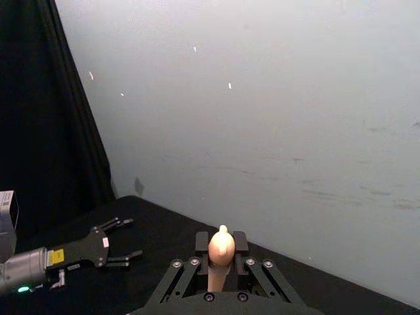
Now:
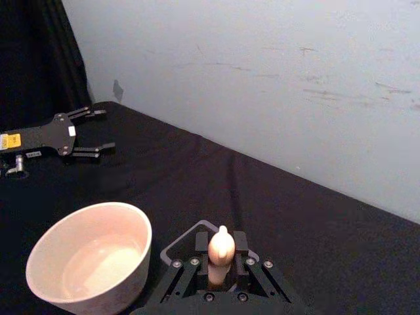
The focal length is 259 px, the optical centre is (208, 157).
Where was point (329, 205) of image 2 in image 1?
[345, 298]
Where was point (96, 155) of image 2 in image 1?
[127, 264]
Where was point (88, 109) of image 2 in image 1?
[118, 220]
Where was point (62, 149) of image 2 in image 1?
[98, 260]
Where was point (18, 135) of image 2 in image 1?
[61, 250]
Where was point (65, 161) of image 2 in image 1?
[100, 272]
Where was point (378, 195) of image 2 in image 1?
[390, 285]
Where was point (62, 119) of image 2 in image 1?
[97, 231]
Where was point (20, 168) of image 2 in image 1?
[63, 283]
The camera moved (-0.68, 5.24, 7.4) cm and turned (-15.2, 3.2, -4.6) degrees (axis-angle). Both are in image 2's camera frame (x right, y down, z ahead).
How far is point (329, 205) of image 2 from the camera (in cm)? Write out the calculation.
In image 1: (345, 298)
Lens distortion: small
Corrected for the turn = (345, 298) rotated by (15.2, -3.2, 4.6) degrees = (307, 225)
Parallax in x = 307 - 329 = -22 px
Pixels from centre = 307 - 208 = 99 px
Depth = (focal length * move right - pixels from centre * move ahead) / parallax = (259 * (-0.68) - 99 * 7.4) / (-22) = (-176.12 - 732.6) / (-22) = -908.72 / (-22) = 41.3 cm
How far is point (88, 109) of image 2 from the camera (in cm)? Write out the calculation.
In image 1: (118, 220)
Lens distortion: small
Corrected for the turn = (118, 220) rotated by (15.2, -3.2, 4.6) degrees = (102, 143)
Parallax in y = 143 - 109 = 34 px
Pixels from centre = 143 - 157 = -14 px
Depth = (focal length * move down - pixels from centre * move ahead) / parallax = (259 * 5.24 - (-14) * 7.4) / 34 = (1357.16 - (-103.6)) / 34 = 1460.76 / 34 = 43.0 cm
